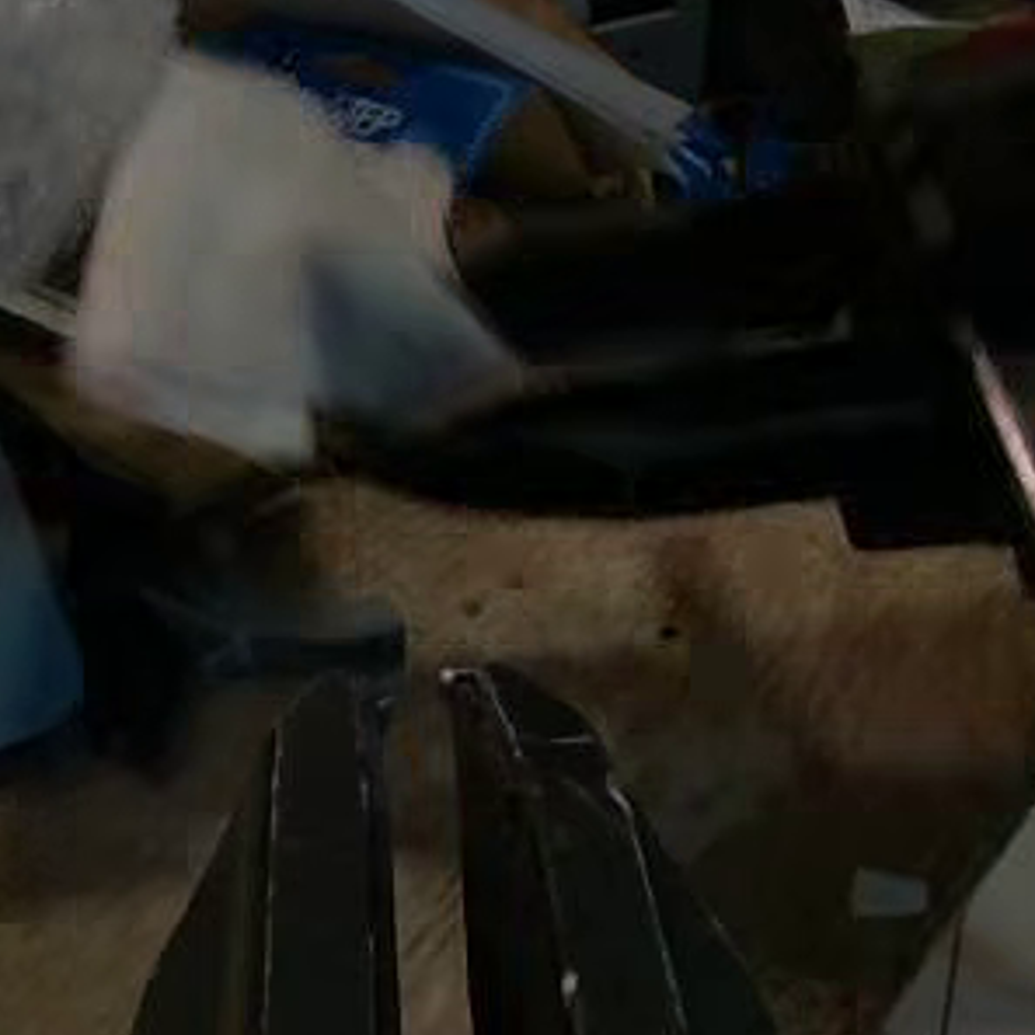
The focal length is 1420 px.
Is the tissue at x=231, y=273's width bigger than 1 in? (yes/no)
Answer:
yes
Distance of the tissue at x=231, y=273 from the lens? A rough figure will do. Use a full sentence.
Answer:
Looking through the camera, the tissue at x=231, y=273 is about 18 cm away.
